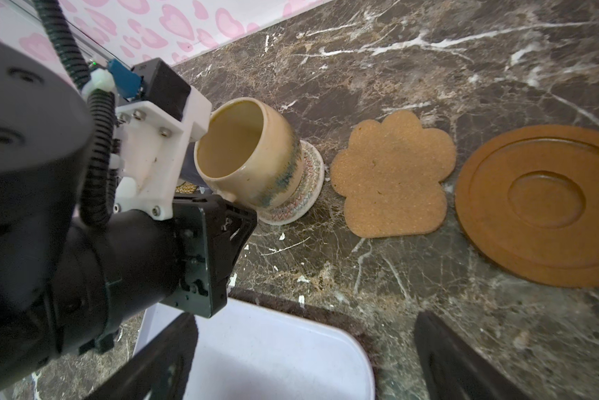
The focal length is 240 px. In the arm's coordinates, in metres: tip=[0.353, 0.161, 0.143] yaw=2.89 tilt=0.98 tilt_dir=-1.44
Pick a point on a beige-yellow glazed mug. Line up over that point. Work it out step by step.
Beige-yellow glazed mug: pixel (253, 160)
Going straight down, the gripper lands at: (377, 310)
Error right in the image ≈ -0.066 m
Error up in the image ≈ 0.109 m
Image right, in the arm's axes = (cos(yaw), sin(yaw)) = (cos(2.89), sin(2.89)) = (-0.969, 0.249)
Image up, in the arm's axes = (-sin(yaw), cos(yaw)) = (-0.249, -0.969)
Move = error right × image right + error up × image up = -0.066 × (-0.969, 0.249) + 0.109 × (-0.249, -0.969) = (0.037, -0.122) m
Target = tip + move = (0.353, 0.161) + (0.037, -0.122) = (0.390, 0.039) m
Distance to move = √(0.037² + (-0.122)²) = 0.127 m
Already lined up (within 0.02 m)? 0.127 ≥ 0.02, so no
